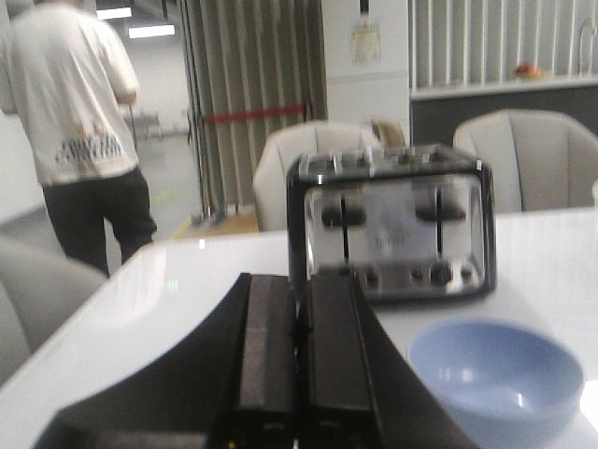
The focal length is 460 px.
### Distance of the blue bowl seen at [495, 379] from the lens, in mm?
419 millimetres.

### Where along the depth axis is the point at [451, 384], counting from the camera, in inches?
16.6 inches.

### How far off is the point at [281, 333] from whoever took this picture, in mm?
91 millimetres.

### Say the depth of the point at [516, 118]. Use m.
1.395 metres.

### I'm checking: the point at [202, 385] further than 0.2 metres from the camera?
Nope.

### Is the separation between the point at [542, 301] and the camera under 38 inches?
Yep.

